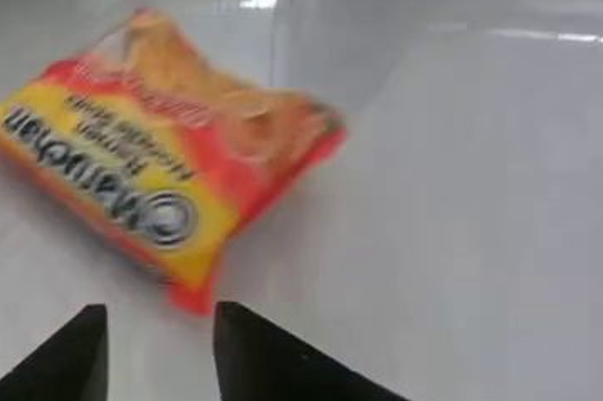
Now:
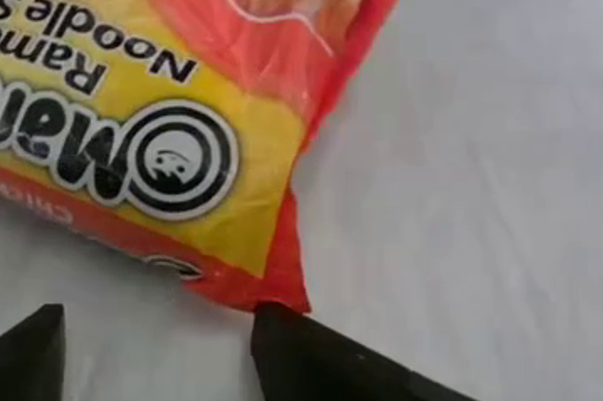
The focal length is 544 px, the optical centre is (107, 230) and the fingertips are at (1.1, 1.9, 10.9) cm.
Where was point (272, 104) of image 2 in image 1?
[224, 204]
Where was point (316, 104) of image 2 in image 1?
[249, 209]
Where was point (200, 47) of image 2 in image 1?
[197, 166]
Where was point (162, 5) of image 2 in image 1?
[184, 139]
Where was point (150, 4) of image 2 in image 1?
[178, 137]
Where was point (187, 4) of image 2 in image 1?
[197, 141]
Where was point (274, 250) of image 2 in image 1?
[207, 277]
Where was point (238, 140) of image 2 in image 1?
[201, 218]
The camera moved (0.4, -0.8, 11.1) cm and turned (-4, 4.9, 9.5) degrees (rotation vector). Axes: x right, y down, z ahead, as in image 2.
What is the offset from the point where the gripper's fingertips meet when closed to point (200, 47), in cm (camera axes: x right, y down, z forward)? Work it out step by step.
Match in image 1: (197, 166)
Lens distortion: small
Corrected for the turn = (197, 166) rotated by (4, -4.9, -9.5) degrees = (136, 118)
Disparity in y = 118 - 47 = 71 px
Pixels from centre = 118 - 230 = -112 px
Depth = (focal length * move down - pixels from centre * move ahead) / disparity = (544 * (-0.8) - (-112) * 11.1) / 71 = (-435.2 - (-1243.2)) / 71 = 808 / 71 = 11.4 cm
Right of the camera = (x - centre x) * depth / focal length = (200 - 107) * 11.4 / 544 = 1.9 cm
Down from the camera = (y - centre y) * depth / focal length = (47 - 230) * 11.4 / 544 = -3.8 cm
Offset = (right, down, depth) - fingertips = (1.9, -3.8, 11.4) - (1.1, 1.9, 10.9) = (0.8, -5.7, 0.5) cm
Between the fingers? no
